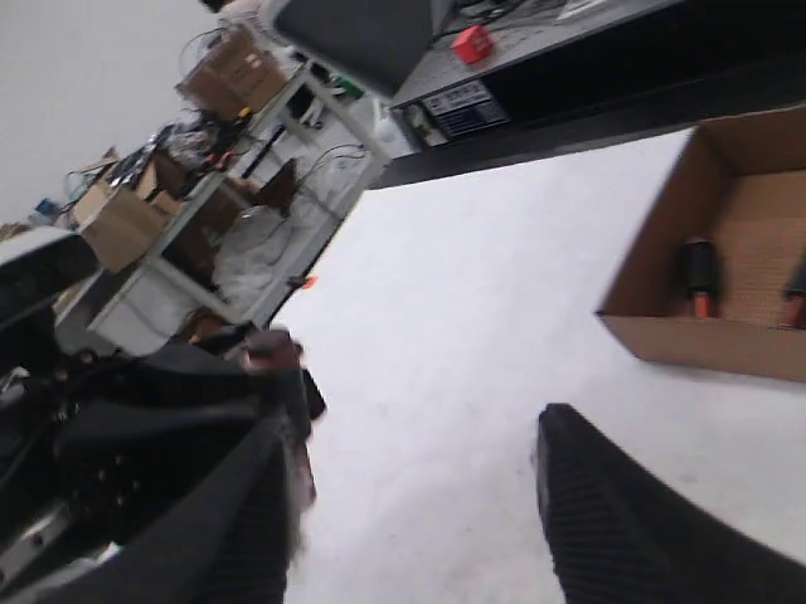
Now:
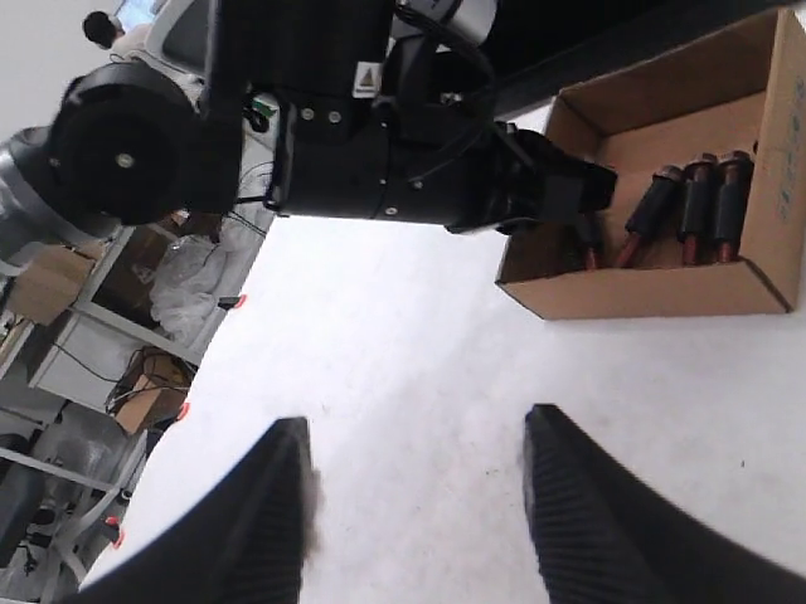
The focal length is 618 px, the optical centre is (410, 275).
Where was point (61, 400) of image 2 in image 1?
[114, 347]
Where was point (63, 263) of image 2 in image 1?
[139, 215]
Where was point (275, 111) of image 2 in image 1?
moved
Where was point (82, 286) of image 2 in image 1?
[154, 239]
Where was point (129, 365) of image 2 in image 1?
[182, 323]
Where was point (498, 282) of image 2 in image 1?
[596, 312]
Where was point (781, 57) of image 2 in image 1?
out of view
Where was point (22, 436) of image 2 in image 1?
hidden
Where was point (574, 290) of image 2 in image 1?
[679, 334]
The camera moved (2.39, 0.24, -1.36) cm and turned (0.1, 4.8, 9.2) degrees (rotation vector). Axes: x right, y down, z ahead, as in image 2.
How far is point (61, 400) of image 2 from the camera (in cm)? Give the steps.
Match in image 1: (114, 347)
Lens distortion: small
Without the rotation = (114, 347) rotated by (-0.1, -4.8, -9.2) degrees = (64, 404)
Parallax in y = 404 − 400 = 4 px, too small to triangulate
Depth ≈ 225.9 cm
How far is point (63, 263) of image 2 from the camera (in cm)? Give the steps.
Match in image 1: (139, 215)
Lens distortion: small
Without the rotation = (139, 215) rotated by (-0.1, -4.8, -9.2) degrees = (69, 264)
Parallax in x = 69 − 63 = 6 px, too small to triangulate
Depth ≈ 188.9 cm
